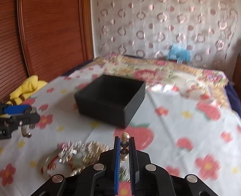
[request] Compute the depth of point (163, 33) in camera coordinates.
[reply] approximately 71.4 inches
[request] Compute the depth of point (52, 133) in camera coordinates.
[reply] approximately 10.6 inches
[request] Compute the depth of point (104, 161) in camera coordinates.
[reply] approximately 3.4 inches
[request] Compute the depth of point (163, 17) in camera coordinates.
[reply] approximately 65.9 inches
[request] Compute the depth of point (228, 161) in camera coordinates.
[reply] approximately 6.9 inches
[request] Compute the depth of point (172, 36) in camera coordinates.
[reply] approximately 70.7 inches
